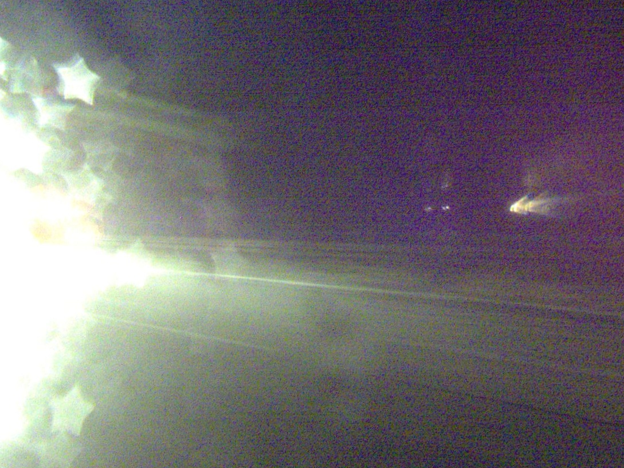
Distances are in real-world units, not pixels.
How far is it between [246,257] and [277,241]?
157 cm

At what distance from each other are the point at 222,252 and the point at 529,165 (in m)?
23.3

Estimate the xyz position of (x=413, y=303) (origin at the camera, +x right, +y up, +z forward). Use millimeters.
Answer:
(1692, -1139, 10052)

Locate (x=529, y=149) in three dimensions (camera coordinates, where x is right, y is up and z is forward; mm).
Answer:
(11694, 4523, 32462)

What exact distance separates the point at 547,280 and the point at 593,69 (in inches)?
1045

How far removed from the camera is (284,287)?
11.3 m

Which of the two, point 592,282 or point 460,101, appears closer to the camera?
point 592,282

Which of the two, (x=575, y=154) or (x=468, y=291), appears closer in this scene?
(x=468, y=291)

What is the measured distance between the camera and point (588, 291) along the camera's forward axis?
8.91m

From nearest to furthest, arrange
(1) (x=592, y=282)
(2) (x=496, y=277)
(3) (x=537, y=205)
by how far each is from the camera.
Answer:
(1) (x=592, y=282)
(2) (x=496, y=277)
(3) (x=537, y=205)

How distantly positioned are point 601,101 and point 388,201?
1226 centimetres

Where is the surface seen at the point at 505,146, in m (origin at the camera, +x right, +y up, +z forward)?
(10.07, 4.51, 31.17)

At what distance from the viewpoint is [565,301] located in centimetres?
880

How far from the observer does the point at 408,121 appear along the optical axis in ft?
112

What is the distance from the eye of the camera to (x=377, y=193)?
1297 inches

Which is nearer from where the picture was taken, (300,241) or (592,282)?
(592,282)

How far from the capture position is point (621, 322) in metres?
8.32

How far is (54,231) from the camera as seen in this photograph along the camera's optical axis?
735 inches

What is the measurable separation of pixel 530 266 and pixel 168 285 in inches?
264

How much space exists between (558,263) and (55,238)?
584 inches

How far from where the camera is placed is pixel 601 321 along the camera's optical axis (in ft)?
27.7

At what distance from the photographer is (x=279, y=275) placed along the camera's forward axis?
1194 cm

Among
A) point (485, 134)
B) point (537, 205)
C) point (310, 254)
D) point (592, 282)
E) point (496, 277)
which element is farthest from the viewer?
point (485, 134)
